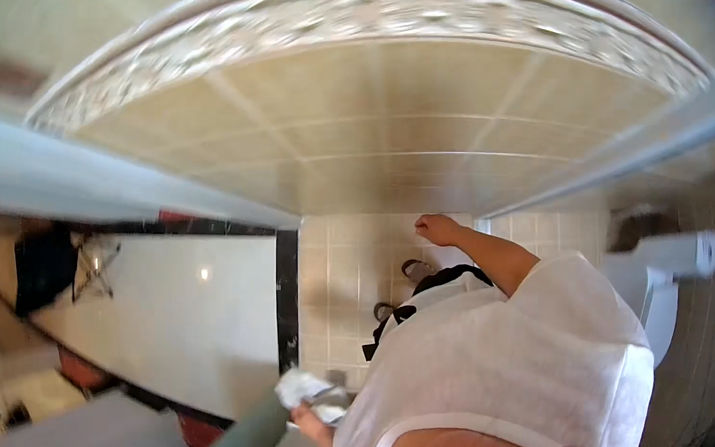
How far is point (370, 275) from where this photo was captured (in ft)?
4.494

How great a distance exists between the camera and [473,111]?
1.093ft

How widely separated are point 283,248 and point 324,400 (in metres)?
0.943

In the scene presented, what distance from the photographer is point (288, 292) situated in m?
1.399

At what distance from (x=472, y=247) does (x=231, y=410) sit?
5.413 feet

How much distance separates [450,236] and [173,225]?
153.3cm

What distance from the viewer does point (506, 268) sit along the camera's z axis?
42.7cm

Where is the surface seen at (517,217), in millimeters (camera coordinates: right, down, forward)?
(785, -32, 1280)

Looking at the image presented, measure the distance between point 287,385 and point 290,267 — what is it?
82.8 cm

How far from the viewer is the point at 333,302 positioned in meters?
1.373

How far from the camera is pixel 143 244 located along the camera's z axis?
4.999ft

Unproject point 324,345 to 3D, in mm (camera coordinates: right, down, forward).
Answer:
(-154, 603, 1353)

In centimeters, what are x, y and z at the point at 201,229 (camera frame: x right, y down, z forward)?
(-86.6, 3.1, 147.3)

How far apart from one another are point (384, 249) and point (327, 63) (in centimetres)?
117.9

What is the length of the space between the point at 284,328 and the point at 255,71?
1.347 meters

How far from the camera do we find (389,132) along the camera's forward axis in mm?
418

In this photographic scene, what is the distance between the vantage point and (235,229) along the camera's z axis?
1452mm

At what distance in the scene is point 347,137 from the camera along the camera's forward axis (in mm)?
437
